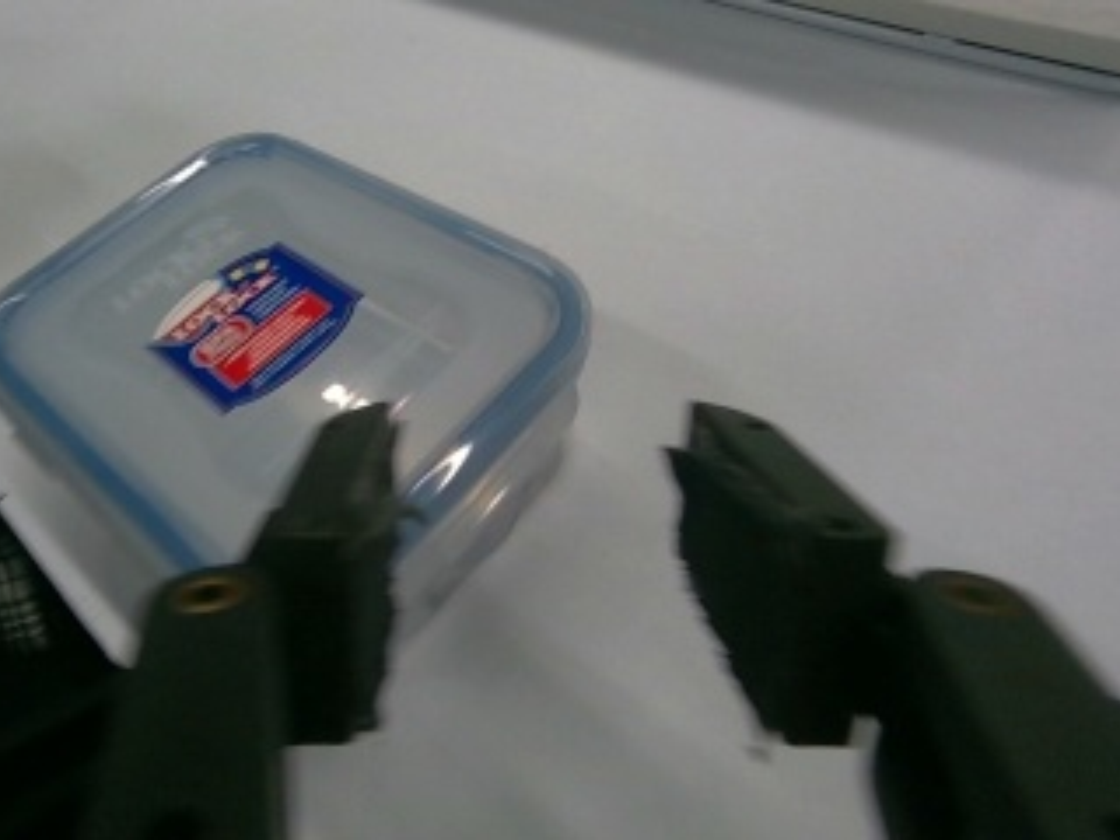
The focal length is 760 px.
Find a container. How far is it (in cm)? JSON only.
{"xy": [278, 344], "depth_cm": 15.3}
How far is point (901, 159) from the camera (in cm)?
22.5
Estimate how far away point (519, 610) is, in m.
0.17
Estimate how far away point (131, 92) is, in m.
0.32
